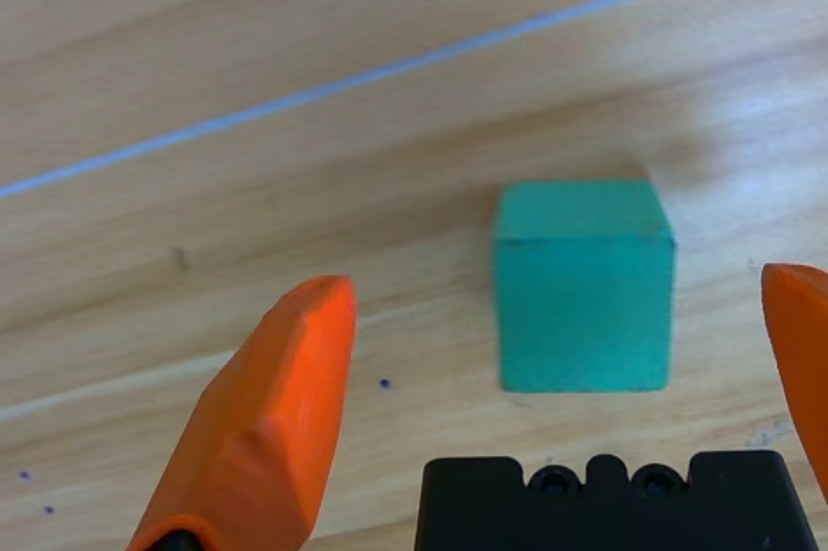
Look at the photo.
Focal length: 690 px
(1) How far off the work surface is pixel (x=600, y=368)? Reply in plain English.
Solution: Its height is 0.041 m.
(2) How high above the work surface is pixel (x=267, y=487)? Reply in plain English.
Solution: It's 0.105 m up.
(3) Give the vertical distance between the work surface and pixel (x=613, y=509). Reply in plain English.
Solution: It's 0.124 m up.
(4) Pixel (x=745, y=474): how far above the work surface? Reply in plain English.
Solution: Its height is 0.119 m.
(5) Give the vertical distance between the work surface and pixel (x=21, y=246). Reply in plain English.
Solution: Its height is 0.000 m.
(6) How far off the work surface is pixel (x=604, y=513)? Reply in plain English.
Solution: It's 0.125 m up.
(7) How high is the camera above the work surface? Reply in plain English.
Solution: The camera is at 0.180 m.
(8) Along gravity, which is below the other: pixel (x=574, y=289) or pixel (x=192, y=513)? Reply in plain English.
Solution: Pixel (x=574, y=289) is lower.
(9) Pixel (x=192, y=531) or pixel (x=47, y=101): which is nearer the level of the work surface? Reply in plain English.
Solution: Pixel (x=47, y=101) is lower.
